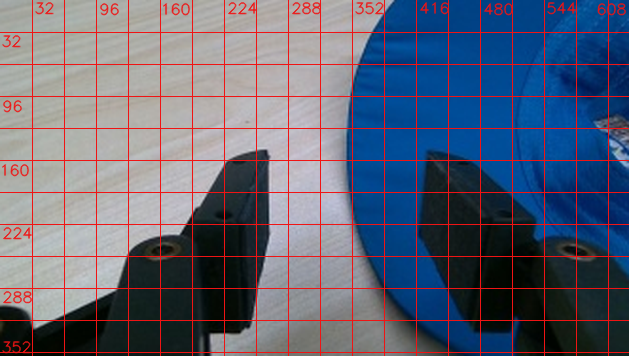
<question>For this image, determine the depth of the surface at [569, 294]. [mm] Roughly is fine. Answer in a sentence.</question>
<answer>The camera is separated from the surface at [569, 294] by 61 mm.</answer>
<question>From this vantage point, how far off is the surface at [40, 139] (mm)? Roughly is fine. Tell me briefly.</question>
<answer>The surface at [40, 139] is at a depth of 178 mm.</answer>
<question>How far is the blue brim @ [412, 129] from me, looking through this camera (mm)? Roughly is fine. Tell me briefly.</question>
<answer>The depth of the blue brim @ [412, 129] is 173 mm.</answer>
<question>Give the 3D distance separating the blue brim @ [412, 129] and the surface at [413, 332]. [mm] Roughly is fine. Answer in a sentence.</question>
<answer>The Euclidean distance from the blue brim @ [412, 129] to the surface at [413, 332] measures 81 mm.</answer>
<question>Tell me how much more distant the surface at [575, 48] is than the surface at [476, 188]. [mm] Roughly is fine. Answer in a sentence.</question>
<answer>From the viewpoint, the surface at [575, 48] is farther than the surface at [476, 188] by approximately 83 mm.</answer>
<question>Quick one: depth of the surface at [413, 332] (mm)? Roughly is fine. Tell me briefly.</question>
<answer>The camera depth at the surface at [413, 332] is 135 mm.</answer>
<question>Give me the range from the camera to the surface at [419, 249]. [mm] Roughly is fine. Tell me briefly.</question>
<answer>The surface at [419, 249] is at a depth of 148 mm.</answer>
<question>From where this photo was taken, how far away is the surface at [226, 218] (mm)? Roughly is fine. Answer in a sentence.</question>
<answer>Along the camera's viewing axis, the surface at [226, 218] is 81 mm out.</answer>
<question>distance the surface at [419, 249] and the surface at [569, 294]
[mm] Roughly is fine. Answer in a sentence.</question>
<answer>The distance of the surface at [419, 249] from the surface at [569, 294] is about 87 mm.</answer>
